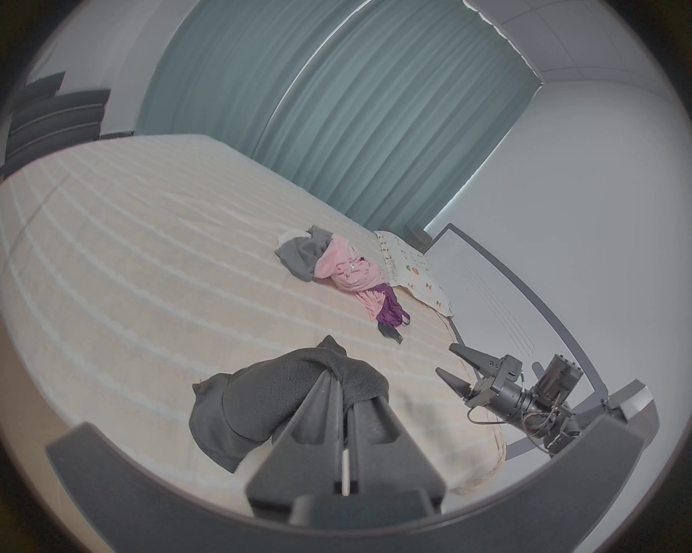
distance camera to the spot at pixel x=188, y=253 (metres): 0.330
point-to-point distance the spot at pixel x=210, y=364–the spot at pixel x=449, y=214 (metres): 1.822
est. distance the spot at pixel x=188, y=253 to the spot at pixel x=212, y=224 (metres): 0.141
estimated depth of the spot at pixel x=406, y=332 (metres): 0.639
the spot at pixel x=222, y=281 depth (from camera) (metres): 0.347
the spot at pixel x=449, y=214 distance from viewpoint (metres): 1.481
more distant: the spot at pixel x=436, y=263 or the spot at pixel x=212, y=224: spot at pixel x=436, y=263
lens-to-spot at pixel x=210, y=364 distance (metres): 0.228
